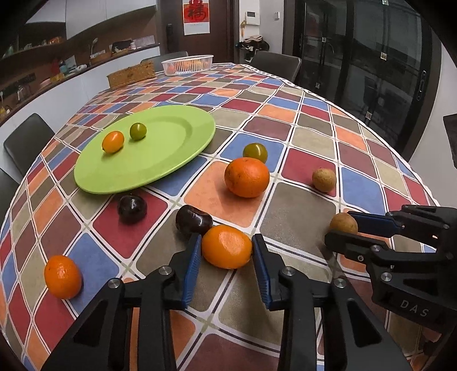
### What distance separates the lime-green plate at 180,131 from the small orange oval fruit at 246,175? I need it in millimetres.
Somewhere around 154 mm.

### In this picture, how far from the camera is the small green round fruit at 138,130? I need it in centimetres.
Close to 22.9 cm.

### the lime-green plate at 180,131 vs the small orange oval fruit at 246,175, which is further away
I'd go with the lime-green plate.

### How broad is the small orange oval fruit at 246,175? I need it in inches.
Probably around 1.6 in.

